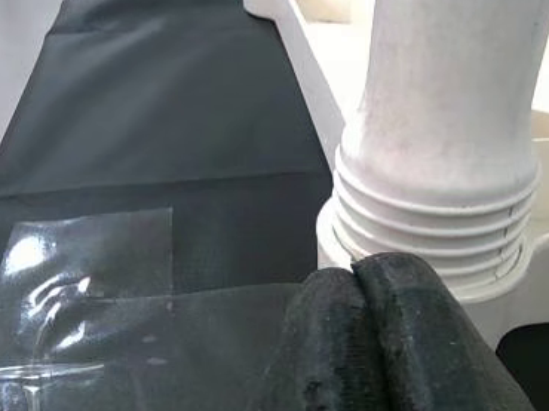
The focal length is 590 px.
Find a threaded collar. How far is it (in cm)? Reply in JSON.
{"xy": [435, 204], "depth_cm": 14.7}
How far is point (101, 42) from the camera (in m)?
0.38
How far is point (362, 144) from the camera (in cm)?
15.7
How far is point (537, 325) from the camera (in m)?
0.19
